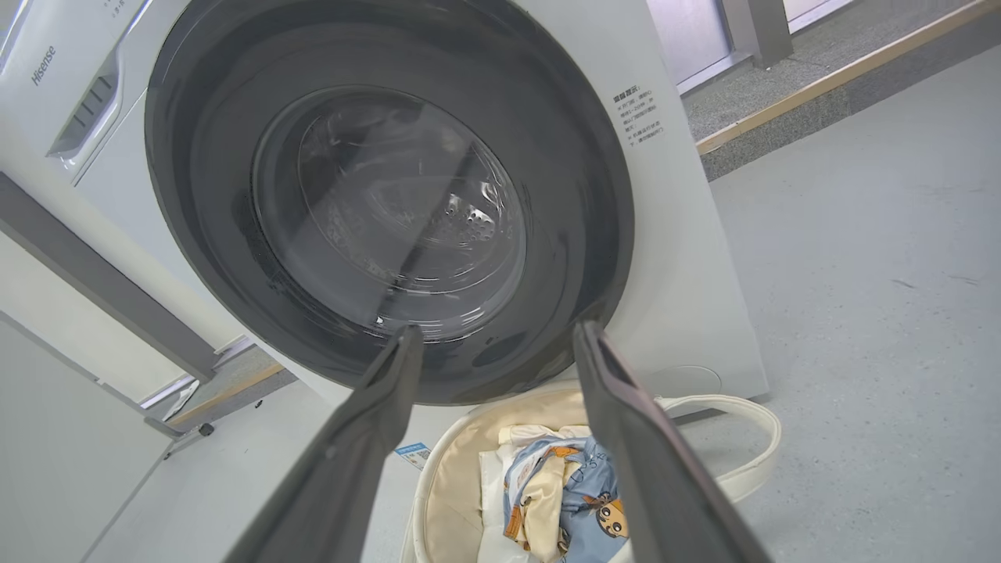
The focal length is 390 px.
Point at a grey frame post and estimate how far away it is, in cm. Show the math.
Pixel: (105, 278)
Edge pixels: (87, 297), (113, 266)
Apparent size = √((113 - 87)² + (297 - 266)²) = 40 px
True size ≈ 15.4 cm
Depth = focal length × true size / apparent size = 390 × 15.4 / 40 = 150.2 cm
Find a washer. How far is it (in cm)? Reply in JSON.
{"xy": [418, 159], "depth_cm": 39.5}
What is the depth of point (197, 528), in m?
1.09
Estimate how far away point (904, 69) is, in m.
0.80
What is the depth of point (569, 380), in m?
0.49
